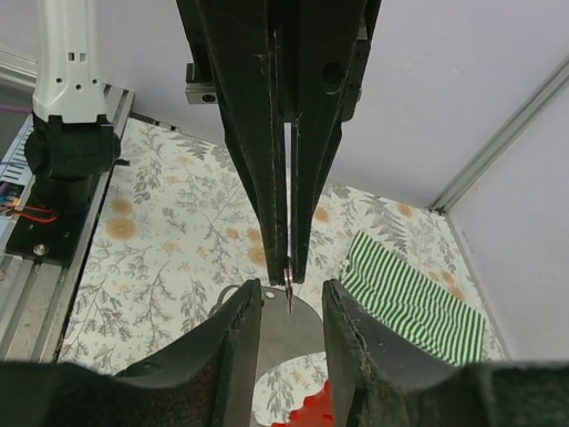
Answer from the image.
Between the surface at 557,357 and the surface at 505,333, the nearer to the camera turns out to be the surface at 557,357.
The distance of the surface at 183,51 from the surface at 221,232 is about 13.0 inches.
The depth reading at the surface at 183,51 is 29.7 inches.
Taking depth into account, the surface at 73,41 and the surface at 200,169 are 12.9 inches apart.
